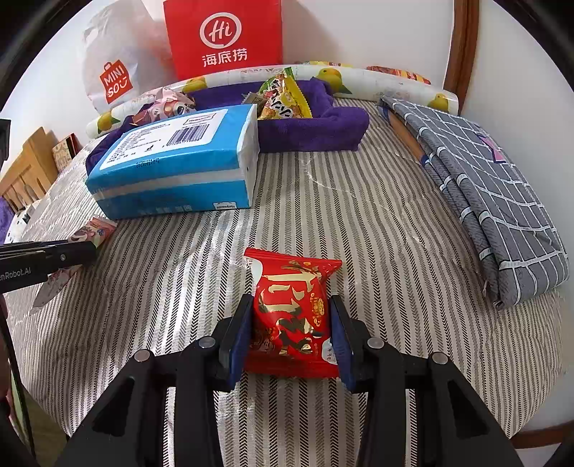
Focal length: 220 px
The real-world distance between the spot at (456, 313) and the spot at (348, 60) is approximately 57.6 cm.
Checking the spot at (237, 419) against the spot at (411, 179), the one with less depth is the spot at (237, 419).
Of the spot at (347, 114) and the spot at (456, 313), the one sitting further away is the spot at (347, 114).
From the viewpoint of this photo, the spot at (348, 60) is 39.5 cm away.
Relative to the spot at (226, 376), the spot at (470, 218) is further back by 7.9 cm.
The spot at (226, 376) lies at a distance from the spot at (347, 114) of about 23.1 cm.
